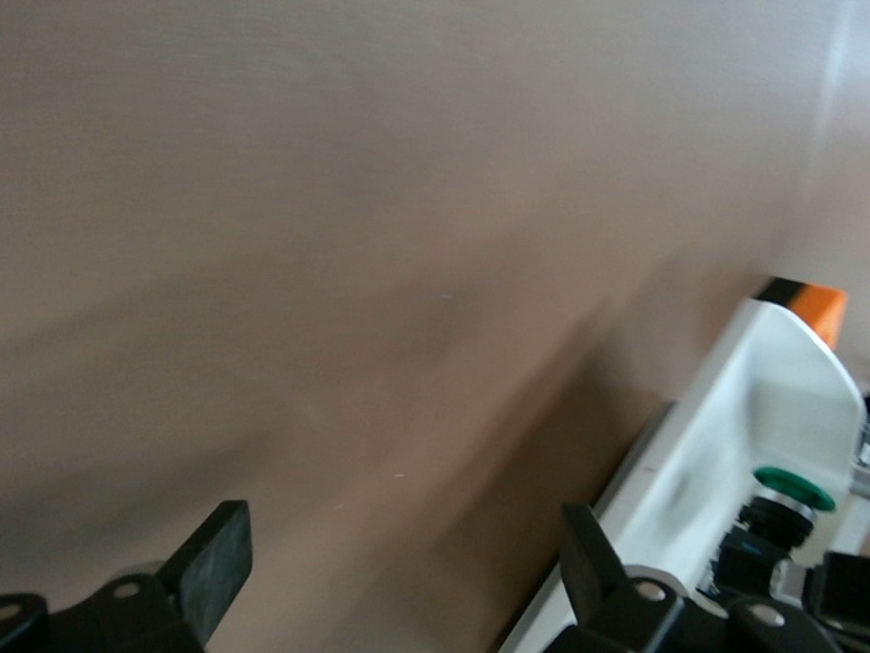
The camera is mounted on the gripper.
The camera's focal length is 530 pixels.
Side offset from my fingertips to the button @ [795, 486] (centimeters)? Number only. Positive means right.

28.1

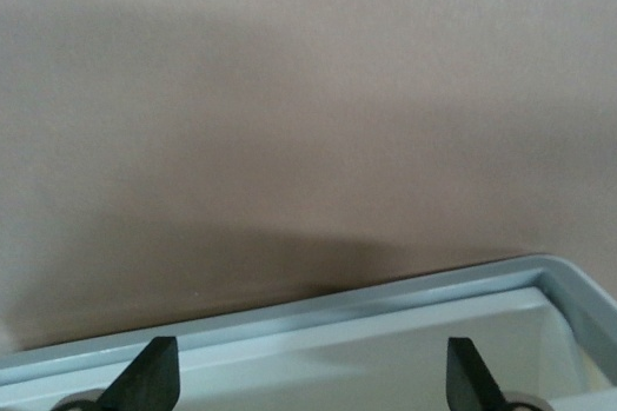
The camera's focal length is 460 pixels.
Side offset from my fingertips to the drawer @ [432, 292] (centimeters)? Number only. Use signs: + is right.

5.0

